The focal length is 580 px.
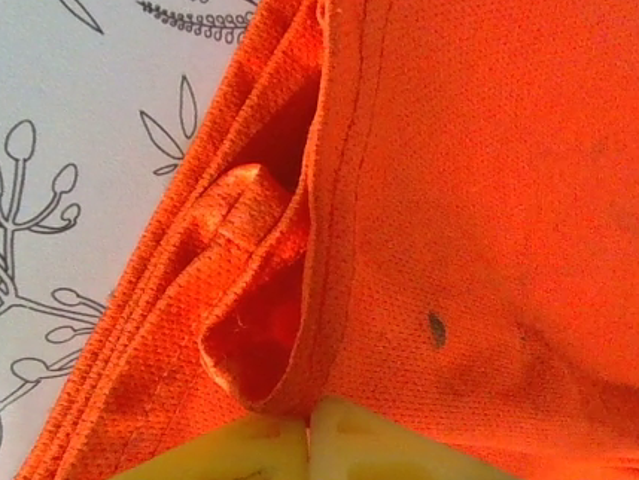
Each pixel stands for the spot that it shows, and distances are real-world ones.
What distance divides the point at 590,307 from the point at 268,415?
141 millimetres

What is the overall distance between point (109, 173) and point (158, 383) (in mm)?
36

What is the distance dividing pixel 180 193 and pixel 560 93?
10.0cm

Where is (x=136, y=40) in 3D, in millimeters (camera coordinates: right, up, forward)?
(-29, 31, 89)

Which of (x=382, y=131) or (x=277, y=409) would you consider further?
(x=382, y=131)

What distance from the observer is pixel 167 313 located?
9.3cm

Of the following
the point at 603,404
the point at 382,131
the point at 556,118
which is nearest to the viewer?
the point at 382,131

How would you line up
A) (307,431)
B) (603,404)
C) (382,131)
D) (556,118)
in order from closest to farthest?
(307,431)
(382,131)
(556,118)
(603,404)

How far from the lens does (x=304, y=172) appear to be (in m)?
0.093

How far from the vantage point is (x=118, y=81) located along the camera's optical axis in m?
0.089

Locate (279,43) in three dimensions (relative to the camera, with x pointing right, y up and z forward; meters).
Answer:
(-0.007, 0.034, 0.099)

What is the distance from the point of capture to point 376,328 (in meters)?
0.119

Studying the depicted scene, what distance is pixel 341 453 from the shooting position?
7.3 cm

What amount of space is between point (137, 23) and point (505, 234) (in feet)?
0.342

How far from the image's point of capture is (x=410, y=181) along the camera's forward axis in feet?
0.402

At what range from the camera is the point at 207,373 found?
3.98 inches

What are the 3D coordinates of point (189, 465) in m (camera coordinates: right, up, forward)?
(-0.016, -0.028, 0.072)

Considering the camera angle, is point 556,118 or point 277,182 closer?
point 277,182

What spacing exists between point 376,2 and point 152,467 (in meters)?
0.082

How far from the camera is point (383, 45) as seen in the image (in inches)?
4.21

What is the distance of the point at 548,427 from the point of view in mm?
166

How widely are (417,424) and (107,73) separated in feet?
0.315

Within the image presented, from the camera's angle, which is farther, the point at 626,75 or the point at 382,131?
the point at 626,75
